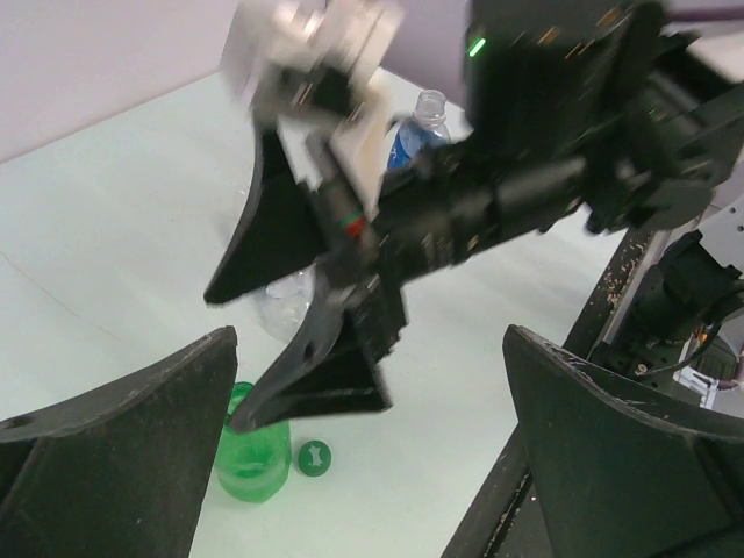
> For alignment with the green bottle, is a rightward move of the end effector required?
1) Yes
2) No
2
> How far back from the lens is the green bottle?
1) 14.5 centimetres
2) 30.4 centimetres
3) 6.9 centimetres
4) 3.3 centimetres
2
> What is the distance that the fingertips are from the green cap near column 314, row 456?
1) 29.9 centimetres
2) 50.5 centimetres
1
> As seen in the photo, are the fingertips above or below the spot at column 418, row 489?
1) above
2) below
1
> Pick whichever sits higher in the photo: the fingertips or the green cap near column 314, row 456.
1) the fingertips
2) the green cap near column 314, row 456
1
